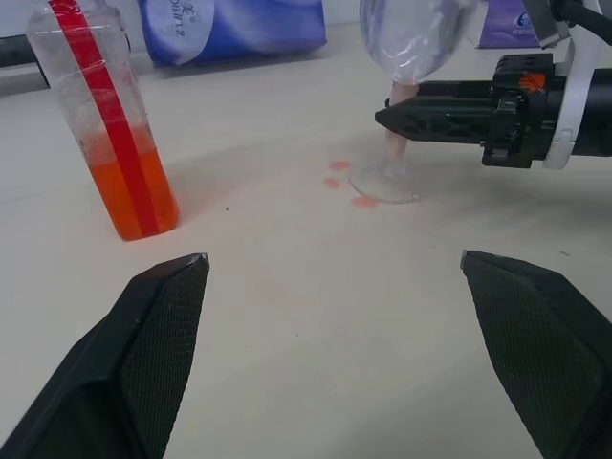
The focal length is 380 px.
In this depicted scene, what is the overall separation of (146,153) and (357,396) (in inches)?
7.01

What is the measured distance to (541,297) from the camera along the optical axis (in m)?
0.072

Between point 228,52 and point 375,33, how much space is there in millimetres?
344

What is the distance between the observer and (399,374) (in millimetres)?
171

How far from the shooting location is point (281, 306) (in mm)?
206

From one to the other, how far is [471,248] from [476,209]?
4.4 cm

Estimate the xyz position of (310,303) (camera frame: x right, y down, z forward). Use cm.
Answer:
(0.1, 3.8, 20.7)

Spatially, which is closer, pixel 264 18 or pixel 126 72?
pixel 126 72

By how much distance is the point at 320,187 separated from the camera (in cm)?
29.6

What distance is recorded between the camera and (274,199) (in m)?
0.285

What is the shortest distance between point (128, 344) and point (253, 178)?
255 millimetres

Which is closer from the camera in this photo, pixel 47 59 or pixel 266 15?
pixel 47 59

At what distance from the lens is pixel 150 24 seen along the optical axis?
452mm

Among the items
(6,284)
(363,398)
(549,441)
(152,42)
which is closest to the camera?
(549,441)

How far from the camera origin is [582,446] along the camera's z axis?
0.202ft

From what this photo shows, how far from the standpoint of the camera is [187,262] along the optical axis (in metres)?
0.091

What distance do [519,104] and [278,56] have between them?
0.440 meters

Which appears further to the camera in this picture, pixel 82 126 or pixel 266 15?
pixel 266 15

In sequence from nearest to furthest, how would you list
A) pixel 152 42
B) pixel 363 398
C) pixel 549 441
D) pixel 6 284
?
pixel 549 441
pixel 363 398
pixel 6 284
pixel 152 42

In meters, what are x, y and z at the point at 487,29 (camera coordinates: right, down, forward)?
(0.274, -0.313, 0.569)

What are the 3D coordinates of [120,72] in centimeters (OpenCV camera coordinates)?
(-9.8, -8.5, 19.5)

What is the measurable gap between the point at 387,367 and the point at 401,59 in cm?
16.9

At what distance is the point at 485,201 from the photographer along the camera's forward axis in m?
0.278
